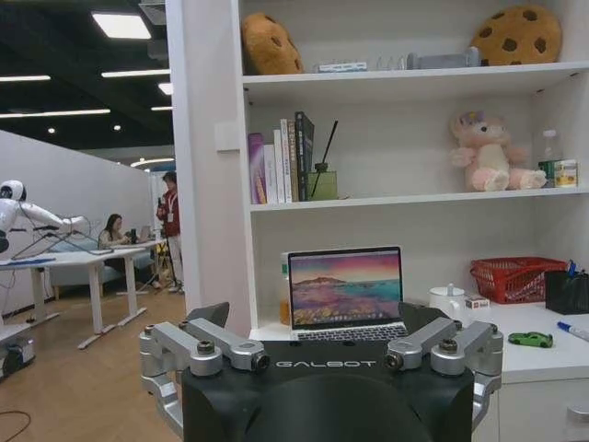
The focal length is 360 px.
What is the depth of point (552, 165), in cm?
109.7
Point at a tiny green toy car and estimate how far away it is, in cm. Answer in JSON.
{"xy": [531, 339], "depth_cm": 78.8}
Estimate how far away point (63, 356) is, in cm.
286.2
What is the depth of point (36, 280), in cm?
370.1
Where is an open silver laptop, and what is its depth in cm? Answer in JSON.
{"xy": [346, 293], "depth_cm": 95.5}
